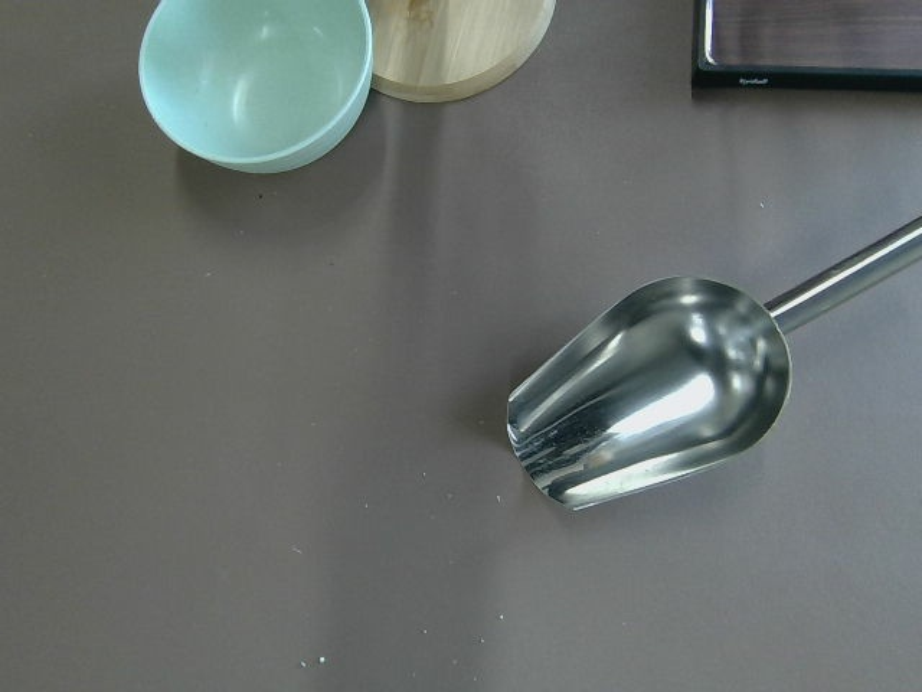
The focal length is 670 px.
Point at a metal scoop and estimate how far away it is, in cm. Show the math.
Location: (673, 382)
Endpoints: (699, 279), (754, 443)
Apparent size = √((754 − 699)² + (443 − 279)²) = 173 px
Physical size ≈ 8.7 cm
Distance from the camera = focal length × physical size ÷ apparent size = 670 × 8.7 ÷ 173 = 33.7 cm
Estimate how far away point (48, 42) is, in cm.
45.3
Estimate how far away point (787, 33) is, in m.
0.390
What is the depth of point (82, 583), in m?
0.390
